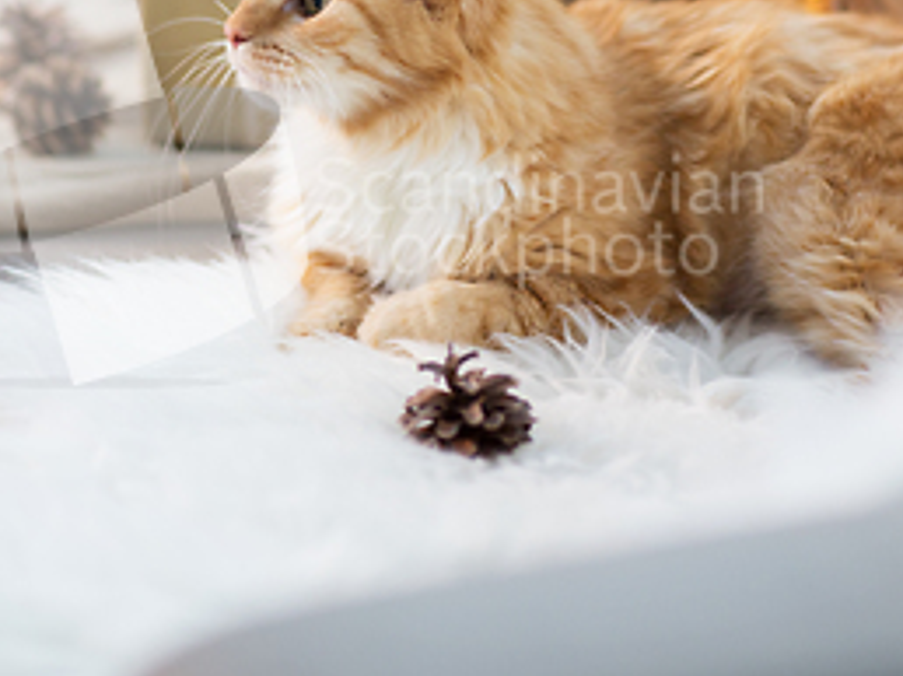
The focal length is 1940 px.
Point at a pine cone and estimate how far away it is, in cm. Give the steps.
Pixel: (47, 82)
Opposite edges: (12, 8), (78, 152)
Apparent size = √((78 − 12)² + (152 − 8)²) = 158 px
Actual size ≈ 9.9 cm
Distance from the camera = focal length × actual size ÷ apparent size = 1940 × 9.9 ÷ 158 = 121.6 cm
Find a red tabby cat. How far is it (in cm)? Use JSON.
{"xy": [589, 138], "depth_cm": 102.8}
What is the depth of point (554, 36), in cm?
103.3
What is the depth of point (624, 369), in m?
0.99
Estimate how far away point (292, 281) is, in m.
1.08
